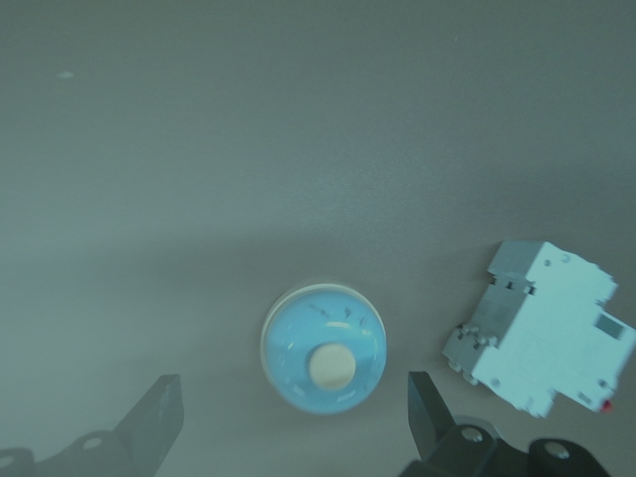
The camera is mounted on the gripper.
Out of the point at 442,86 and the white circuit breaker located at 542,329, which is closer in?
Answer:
the white circuit breaker located at 542,329
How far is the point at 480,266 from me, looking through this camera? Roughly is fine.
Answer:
about 21 cm
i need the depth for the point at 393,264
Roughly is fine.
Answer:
about 21 cm
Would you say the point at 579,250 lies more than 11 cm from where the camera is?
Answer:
yep
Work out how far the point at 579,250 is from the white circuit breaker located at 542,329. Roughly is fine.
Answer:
about 7 cm
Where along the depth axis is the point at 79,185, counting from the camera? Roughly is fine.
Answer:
about 19 cm
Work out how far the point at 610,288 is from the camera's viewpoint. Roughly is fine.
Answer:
about 18 cm
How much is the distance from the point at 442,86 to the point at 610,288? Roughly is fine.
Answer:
about 13 cm
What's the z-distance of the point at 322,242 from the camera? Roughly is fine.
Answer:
about 21 cm
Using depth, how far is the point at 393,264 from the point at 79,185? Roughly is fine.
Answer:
about 17 cm
